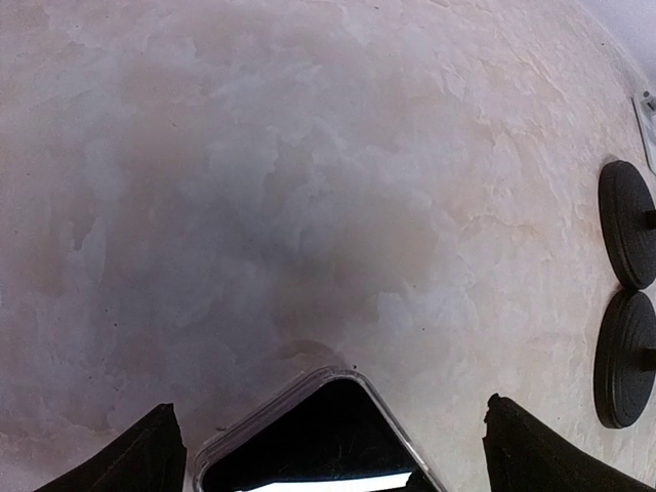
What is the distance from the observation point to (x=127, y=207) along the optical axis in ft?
0.38

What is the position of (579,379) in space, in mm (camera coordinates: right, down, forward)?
(165, 88, 188)

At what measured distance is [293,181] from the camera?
0.14 meters

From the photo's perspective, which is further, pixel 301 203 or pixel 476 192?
pixel 476 192

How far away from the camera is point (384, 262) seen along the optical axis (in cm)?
14.8

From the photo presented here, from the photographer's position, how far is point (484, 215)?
0.566 ft

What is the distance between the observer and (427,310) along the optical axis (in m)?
0.15

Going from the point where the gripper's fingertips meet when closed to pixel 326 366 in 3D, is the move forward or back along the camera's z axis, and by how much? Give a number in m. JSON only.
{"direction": "forward", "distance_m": 0.038}

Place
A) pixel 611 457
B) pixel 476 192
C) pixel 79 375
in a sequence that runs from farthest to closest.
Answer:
pixel 611 457 > pixel 476 192 > pixel 79 375

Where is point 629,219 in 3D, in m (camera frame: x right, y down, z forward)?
(0.235, -0.021, 0.215)

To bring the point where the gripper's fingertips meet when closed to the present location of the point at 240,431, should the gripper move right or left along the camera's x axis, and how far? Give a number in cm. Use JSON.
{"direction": "left", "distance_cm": 3.3}

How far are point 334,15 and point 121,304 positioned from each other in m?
0.17

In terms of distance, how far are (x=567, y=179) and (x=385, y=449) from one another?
20.6 cm

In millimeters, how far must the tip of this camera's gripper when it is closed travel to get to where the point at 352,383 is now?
37

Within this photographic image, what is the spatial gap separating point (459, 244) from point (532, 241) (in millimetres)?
58

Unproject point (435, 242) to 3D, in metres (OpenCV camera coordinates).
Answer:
(0.048, -0.002, 0.158)

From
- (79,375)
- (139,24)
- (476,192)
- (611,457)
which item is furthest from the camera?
(611,457)

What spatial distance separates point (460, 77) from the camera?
0.607ft

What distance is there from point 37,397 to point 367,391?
0.417 feet

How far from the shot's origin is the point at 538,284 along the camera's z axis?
18.1 cm

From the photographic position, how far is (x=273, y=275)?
0.429 feet

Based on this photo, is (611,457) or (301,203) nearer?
(301,203)

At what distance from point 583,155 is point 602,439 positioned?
0.727 feet

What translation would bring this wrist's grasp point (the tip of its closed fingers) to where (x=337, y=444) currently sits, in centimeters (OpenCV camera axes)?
(0.2, 2.5, 3.0)

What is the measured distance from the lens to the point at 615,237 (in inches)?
8.30

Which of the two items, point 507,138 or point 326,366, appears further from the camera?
point 507,138

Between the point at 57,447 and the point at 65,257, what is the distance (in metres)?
0.07
